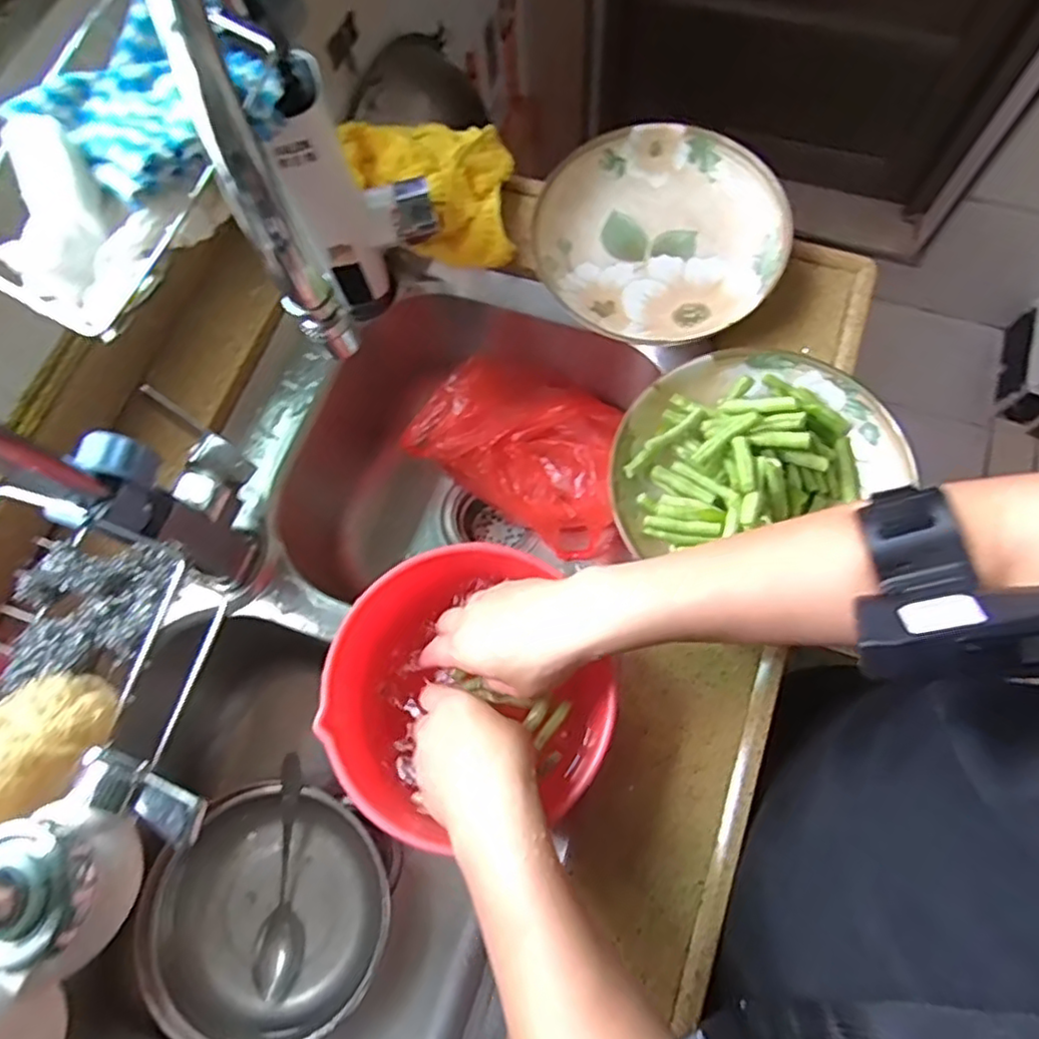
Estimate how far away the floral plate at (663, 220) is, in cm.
53.4
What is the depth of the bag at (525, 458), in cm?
64.4
